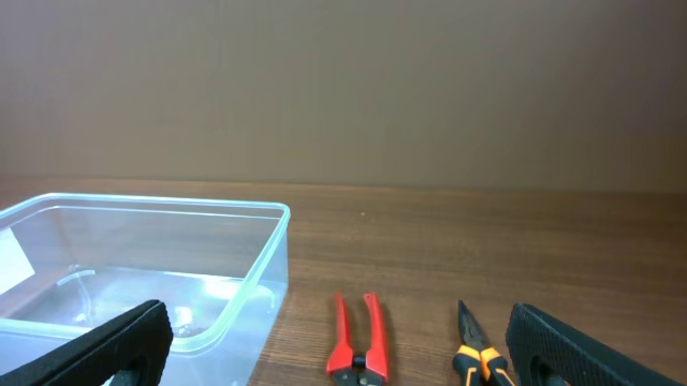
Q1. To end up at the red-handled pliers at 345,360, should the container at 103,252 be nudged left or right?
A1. Right

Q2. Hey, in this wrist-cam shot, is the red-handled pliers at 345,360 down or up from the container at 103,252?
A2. Down

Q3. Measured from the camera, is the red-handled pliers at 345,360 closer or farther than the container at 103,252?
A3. Closer

